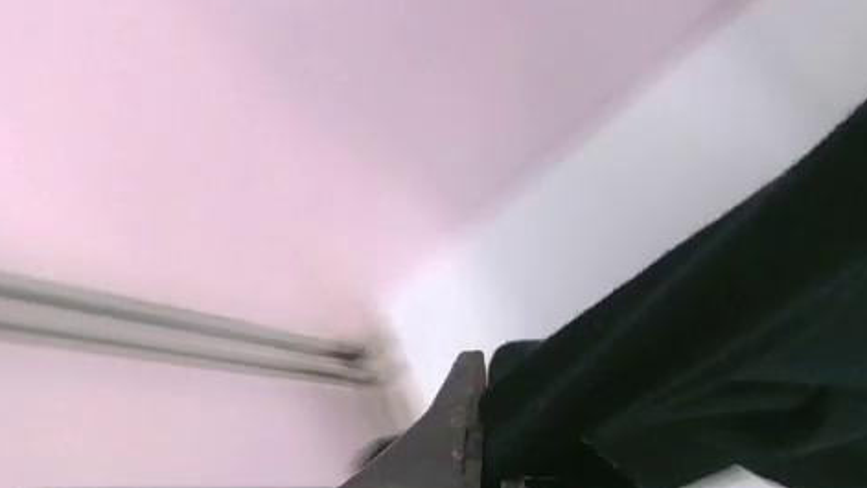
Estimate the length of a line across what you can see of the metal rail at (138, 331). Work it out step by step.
Physical size: about 3.8 cm
Endpoints: (135, 356), (143, 301)
Size in the image = sqrt((143 - 135)^2 + (356 - 301)^2) = 56 px
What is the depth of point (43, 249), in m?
0.42
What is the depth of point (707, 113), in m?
0.56
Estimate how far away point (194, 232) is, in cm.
47.0
